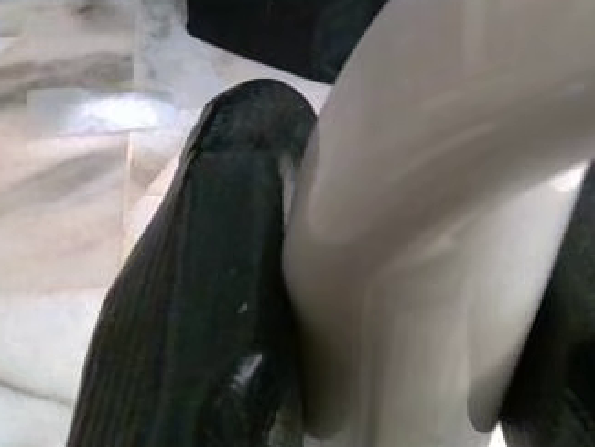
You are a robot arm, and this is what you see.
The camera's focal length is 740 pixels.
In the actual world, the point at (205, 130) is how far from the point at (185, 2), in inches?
46 inches
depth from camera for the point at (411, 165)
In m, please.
0.06 metres
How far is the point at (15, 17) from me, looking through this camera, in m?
1.12 metres
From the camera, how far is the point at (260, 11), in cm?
101 centimetres
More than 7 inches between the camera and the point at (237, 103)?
No
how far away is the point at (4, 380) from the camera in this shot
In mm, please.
797 millimetres
